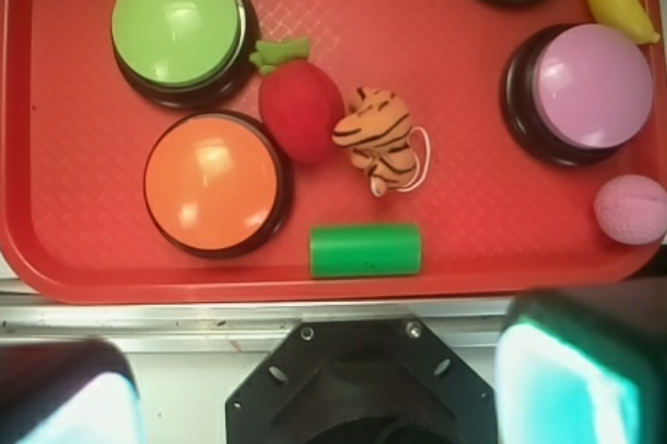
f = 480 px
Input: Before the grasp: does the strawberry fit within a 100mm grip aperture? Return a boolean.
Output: True
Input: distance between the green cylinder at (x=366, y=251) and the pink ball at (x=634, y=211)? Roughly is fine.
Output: ~158mm.
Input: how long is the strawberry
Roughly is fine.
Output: ~72mm.
